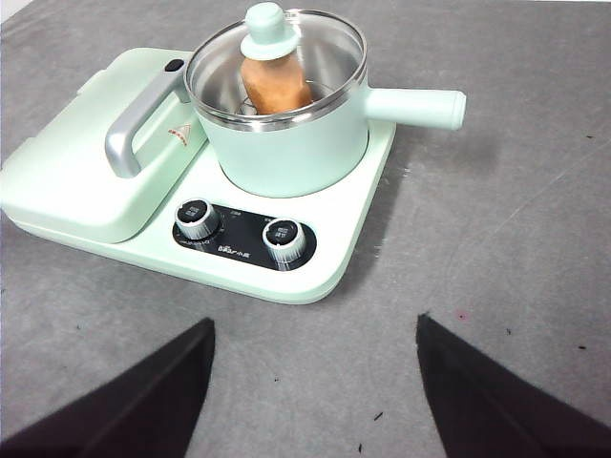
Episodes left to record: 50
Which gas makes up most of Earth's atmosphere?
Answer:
Nitrogen
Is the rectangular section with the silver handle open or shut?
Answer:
Shut
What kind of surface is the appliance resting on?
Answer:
A dark grey, speckled flat surface
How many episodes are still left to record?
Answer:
There are 50 episodes left to record.
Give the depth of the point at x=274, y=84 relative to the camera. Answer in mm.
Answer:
around 369mm
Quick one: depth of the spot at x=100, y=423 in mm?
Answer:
around 72mm
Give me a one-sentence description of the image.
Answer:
A mint-green two-part electric cooker sits on a grey surface, with a handled pot on one side, a closed lidded section on the other, and dark gripper fingers at the bottom of the frame.
